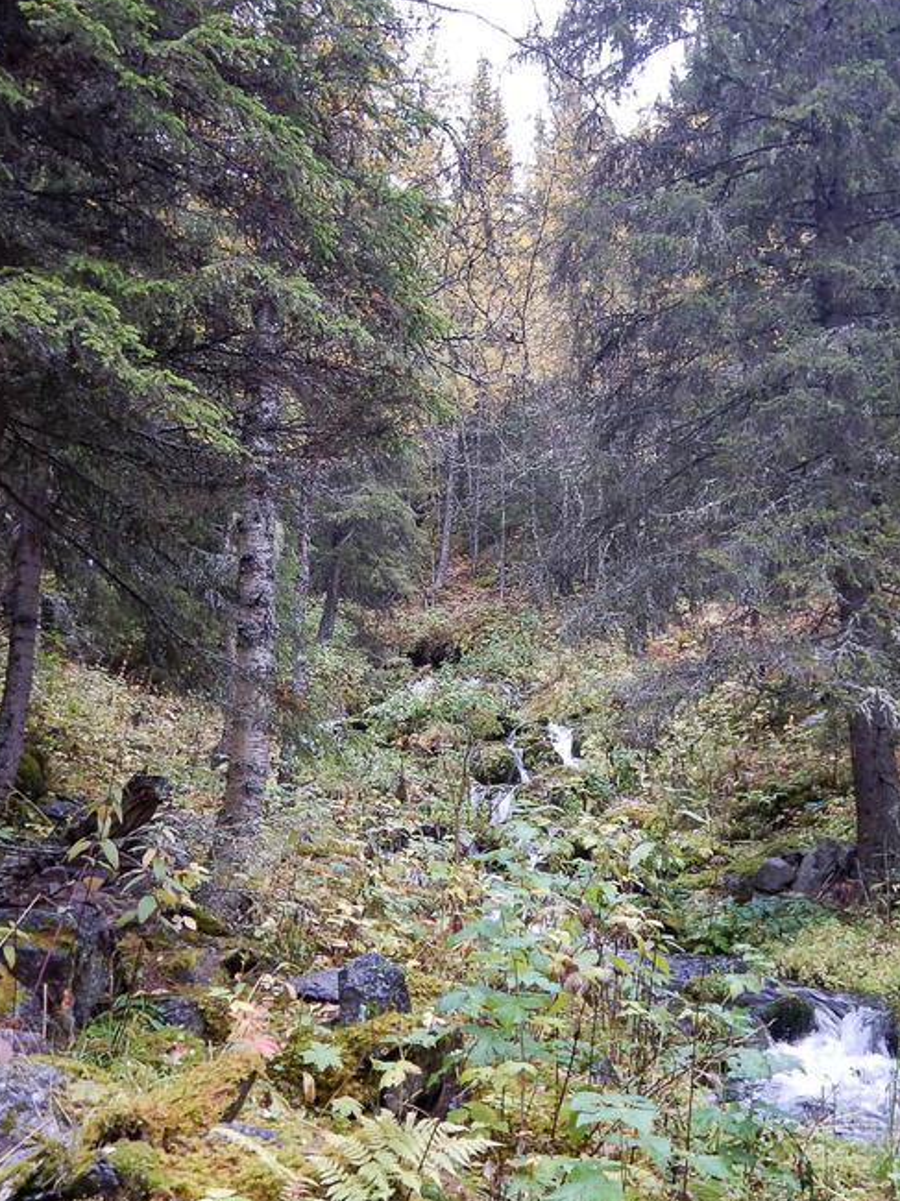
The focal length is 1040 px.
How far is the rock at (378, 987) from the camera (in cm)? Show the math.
Opposite edges: (338, 987), (408, 988)
Real size ≈ 30.2 cm
Size in the image = √((408 - 338)² + (988 - 987)²) = 70 px
Depth = focal length · real size / size in the image = 1040 · 30.2 / 70 = 448.7 cm
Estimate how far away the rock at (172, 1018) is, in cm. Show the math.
Opposite edges: (145, 1003), (206, 1021)
Real size ≈ 29.5 cm
Size in the image = √((206 - 145)² + (1021 - 1003)²) = 64 px
Depth = focal length · real size / size in the image = 1040 · 29.5 / 64 = 479.4 cm
